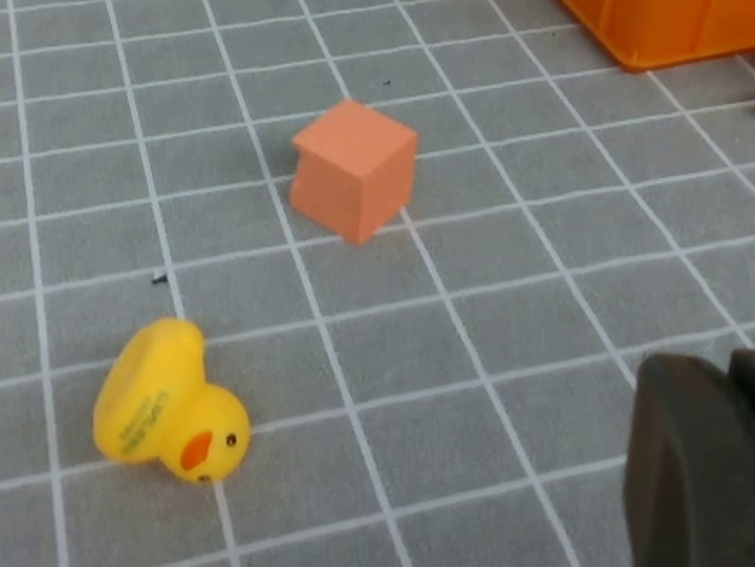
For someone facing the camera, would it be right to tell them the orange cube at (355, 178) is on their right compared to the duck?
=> no
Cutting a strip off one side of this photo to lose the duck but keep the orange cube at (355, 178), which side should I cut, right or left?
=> left
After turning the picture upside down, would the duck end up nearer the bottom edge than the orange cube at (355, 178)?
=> no
